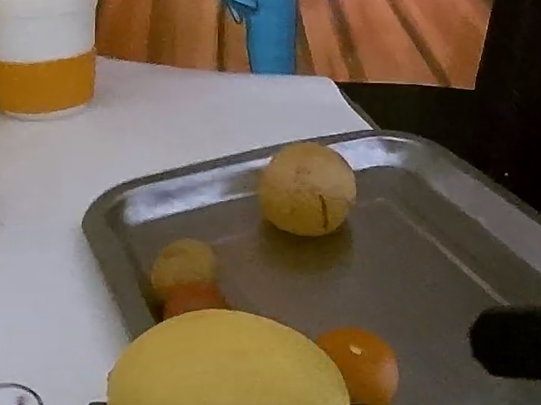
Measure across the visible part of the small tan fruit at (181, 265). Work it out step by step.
True span ≈ 2.7 cm
Opposite edges: (149, 277), (214, 254)
Span in pixels = √((214 − 149)² + (277 − 254)²) = 69 px
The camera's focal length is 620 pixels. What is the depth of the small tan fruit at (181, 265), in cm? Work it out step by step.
Distance = focal length × true span / span in pixels = 620 × 2.7 / 69 = 24.3 cm
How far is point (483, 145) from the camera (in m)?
0.92
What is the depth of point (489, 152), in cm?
93.4
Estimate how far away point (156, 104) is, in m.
0.45
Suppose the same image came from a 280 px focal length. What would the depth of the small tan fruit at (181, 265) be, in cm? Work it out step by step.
Distance = focal length × true span / span in pixels = 280 × 2.7 / 69 = 11.0 cm
